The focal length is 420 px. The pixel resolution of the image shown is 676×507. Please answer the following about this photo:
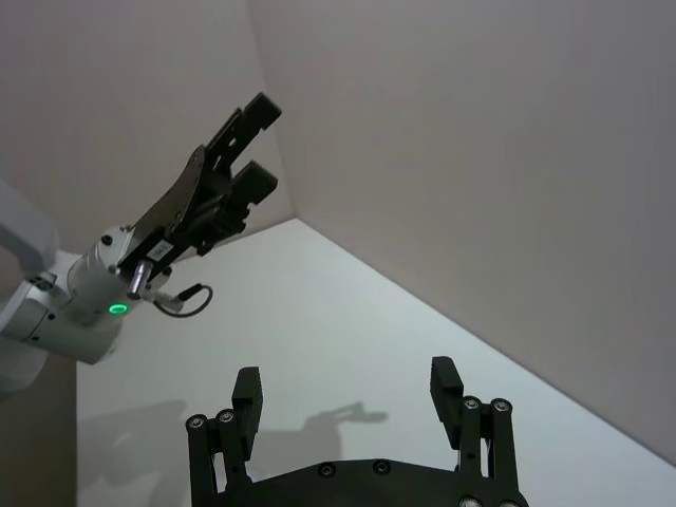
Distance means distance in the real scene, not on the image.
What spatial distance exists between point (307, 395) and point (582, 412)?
31.6 centimetres

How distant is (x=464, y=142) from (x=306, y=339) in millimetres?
359

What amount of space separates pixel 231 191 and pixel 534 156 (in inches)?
11.49

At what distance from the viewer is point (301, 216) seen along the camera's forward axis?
98.4 centimetres

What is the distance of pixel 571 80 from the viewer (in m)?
0.325

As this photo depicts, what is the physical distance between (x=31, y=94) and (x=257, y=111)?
2.019ft

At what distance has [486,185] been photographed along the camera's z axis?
0.446 metres

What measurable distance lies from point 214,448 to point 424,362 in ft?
1.421

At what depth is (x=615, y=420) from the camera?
1.362ft

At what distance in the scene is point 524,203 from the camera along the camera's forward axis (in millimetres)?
411

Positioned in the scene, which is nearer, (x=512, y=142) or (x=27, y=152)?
(x=512, y=142)

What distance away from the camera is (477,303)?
1.761 feet

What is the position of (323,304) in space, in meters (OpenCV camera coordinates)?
(-0.019, 0.085, 0.695)

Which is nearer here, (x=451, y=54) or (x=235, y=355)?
(x=451, y=54)

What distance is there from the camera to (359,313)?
0.658 meters

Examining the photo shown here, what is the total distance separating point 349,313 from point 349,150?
0.262 metres

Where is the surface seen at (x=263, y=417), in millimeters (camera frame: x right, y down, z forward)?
(-89, 204, 515)

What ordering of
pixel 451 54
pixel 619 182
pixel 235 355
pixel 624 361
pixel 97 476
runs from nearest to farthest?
pixel 619 182
pixel 624 361
pixel 451 54
pixel 97 476
pixel 235 355

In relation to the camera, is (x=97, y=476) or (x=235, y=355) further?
(x=235, y=355)

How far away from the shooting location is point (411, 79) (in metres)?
0.485

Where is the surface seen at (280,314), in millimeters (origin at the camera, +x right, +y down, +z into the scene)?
(-91, 100, 692)

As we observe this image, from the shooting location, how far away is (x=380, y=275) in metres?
0.731

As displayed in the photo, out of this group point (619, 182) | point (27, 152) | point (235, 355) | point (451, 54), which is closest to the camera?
point (619, 182)
